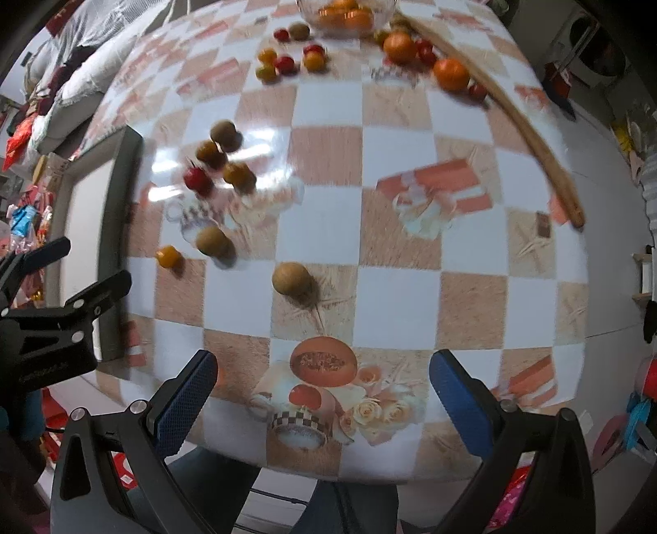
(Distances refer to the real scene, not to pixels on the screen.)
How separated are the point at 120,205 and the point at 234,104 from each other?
0.581 feet

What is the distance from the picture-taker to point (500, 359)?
169mm

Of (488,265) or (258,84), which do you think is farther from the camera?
(258,84)

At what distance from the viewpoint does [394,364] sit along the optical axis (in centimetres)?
18.3

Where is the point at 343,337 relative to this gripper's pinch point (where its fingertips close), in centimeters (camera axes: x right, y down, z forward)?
(1.5, 0.8, 6.0)

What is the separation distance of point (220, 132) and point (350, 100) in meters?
0.127

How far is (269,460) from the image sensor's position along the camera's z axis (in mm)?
185

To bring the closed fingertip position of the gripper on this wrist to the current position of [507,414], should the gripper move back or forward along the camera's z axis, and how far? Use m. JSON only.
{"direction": "back", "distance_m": 0.072}

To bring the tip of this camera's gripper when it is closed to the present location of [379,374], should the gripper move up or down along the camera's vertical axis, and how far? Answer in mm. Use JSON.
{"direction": "down", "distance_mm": 37}

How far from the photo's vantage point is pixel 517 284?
0.170 meters

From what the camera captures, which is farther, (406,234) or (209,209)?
(209,209)

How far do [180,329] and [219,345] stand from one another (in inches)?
1.80

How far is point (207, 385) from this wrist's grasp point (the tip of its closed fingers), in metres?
0.062

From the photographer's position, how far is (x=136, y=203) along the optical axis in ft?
0.740

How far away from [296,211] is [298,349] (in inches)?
4.36

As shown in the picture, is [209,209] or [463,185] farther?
[209,209]

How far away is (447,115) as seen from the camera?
0.184 metres

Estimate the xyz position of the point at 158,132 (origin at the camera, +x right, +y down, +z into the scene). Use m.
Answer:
(-0.206, -0.185, 0.228)

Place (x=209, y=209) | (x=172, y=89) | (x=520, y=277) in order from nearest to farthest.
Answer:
(x=520, y=277), (x=209, y=209), (x=172, y=89)

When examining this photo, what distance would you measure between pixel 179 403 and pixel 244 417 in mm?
142

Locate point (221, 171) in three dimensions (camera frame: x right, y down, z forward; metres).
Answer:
(-0.095, -0.103, 0.210)

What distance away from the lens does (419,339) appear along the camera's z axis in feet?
0.595

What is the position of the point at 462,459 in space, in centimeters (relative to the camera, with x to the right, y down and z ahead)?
(12.9, 16.4, 16.1)

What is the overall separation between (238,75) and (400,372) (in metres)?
0.358

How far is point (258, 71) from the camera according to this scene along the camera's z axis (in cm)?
19.6

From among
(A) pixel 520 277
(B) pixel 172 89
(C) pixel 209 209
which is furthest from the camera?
(B) pixel 172 89

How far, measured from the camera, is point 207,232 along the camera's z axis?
7.39 inches
